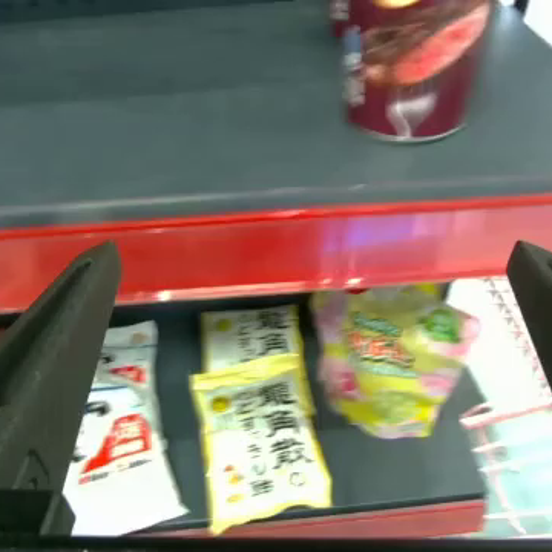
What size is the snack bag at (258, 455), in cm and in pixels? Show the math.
True size ≈ 17.8 cm
Edge pixels: (237, 364), (272, 514)
Size in pixels = √((272 - 237)² + (514 - 364)²) = 154 px
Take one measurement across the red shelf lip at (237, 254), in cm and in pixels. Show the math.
True size ≈ 3.7 cm
Edge pixels: (234, 214), (240, 295)
Size in pixels = √((240 - 234)² + (295 - 214)²) = 81 px
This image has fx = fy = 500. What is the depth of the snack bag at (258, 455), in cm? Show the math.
Distance = focal length × true size / size in pixels = 500 × 17.8 / 154 = 57.8 cm
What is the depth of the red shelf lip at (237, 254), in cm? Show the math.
Distance = focal length × true size / size in pixels = 500 × 3.7 / 81 = 22.8 cm
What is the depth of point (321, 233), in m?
0.226
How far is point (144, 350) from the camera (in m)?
0.649
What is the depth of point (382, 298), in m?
0.508
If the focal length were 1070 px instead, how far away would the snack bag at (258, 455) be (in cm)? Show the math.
Distance = focal length × true size / size in pixels = 1070 × 17.8 / 154 = 123.7 cm
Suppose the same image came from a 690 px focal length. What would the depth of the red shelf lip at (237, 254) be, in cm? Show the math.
Distance = focal length × true size / size in pixels = 690 × 3.7 / 81 = 31.5 cm
